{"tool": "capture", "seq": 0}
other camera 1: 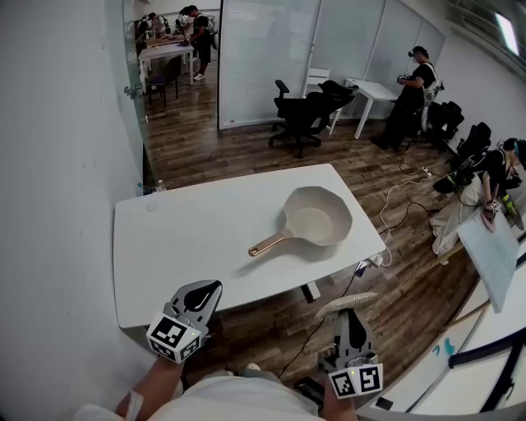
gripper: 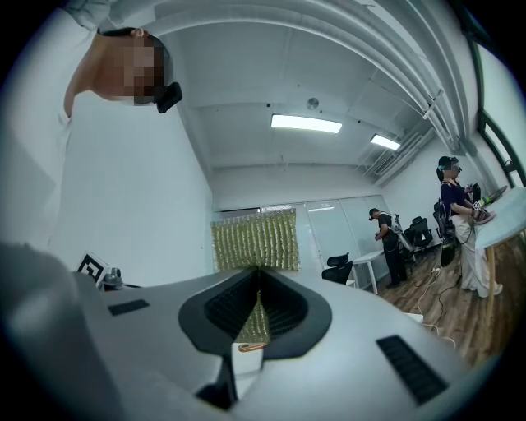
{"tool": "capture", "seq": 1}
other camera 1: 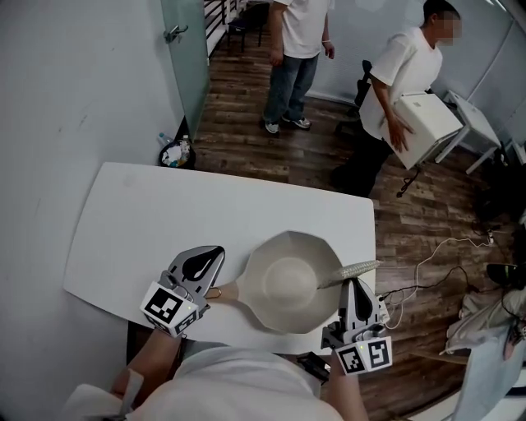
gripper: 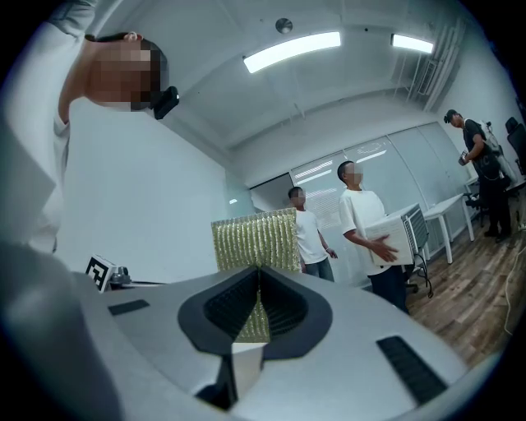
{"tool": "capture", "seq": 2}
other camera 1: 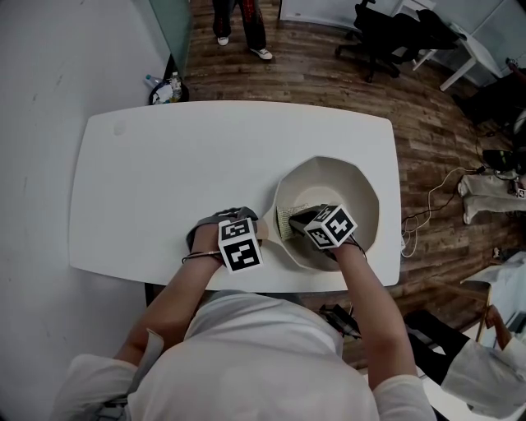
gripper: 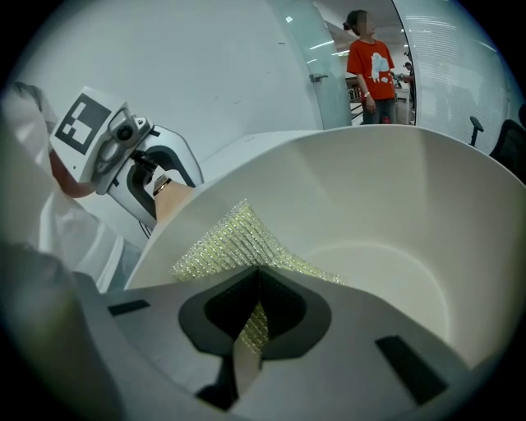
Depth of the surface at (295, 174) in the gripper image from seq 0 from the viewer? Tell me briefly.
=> Somewhere near 3.35 meters.
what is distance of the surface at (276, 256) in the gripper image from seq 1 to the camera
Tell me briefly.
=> It's roughly 0.11 meters from the lens.
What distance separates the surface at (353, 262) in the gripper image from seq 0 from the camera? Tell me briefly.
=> It's roughly 2.22 meters from the lens.
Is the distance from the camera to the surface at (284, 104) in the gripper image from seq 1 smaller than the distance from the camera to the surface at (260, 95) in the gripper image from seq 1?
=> no
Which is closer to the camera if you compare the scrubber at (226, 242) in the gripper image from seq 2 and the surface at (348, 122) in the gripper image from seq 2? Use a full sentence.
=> That would be the scrubber at (226, 242) in the gripper image from seq 2.
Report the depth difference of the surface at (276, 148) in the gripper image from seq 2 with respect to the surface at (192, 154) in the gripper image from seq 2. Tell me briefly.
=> Just about -0.03 meters.
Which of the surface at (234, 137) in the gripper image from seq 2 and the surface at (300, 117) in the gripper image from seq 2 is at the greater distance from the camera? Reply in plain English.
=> The surface at (300, 117) in the gripper image from seq 2, by depth.
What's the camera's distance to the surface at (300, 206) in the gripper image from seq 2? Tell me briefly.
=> Depth: 0.13 meters.
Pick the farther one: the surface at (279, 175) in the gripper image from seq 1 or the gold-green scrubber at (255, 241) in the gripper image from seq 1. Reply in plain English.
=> The surface at (279, 175) in the gripper image from seq 1, I'd say.
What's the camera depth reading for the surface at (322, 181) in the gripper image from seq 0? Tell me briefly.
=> It's roughly 3.32 meters from the lens.
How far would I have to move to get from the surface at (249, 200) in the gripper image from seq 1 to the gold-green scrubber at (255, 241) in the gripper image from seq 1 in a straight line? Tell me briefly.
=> About 2.47 meters apart.
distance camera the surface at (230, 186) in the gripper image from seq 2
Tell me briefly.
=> I'd estimate 0.11 meters.
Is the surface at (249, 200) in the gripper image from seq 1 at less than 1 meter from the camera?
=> no
